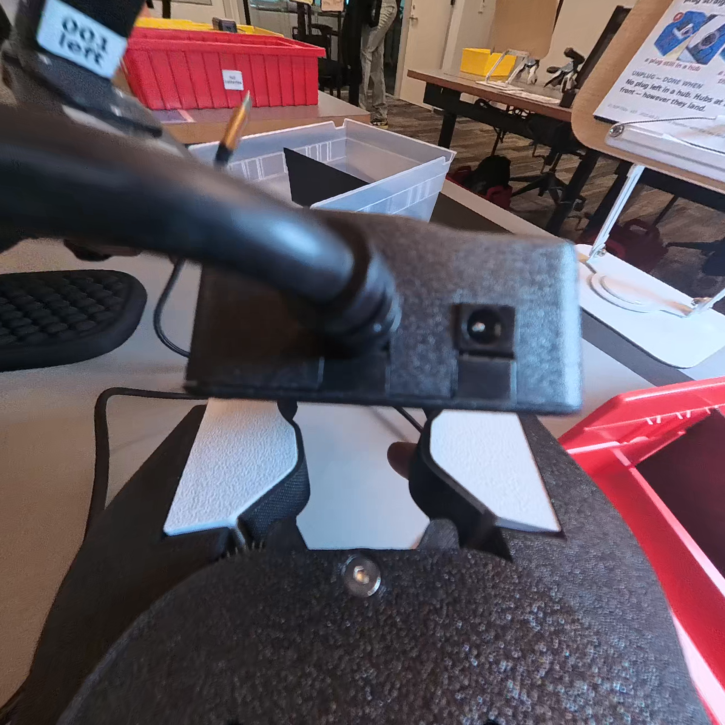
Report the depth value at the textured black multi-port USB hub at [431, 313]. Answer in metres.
It's roughly 0.046 metres from the lens.

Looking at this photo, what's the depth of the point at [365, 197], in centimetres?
33.2 centimetres, roughly.

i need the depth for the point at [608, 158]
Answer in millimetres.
I'd say 3317 millimetres.

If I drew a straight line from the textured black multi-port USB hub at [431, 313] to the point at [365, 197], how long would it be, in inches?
Roughly 13.2 inches.

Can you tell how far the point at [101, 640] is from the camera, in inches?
Roughly 1.8 inches.

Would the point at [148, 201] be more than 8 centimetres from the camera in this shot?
No.

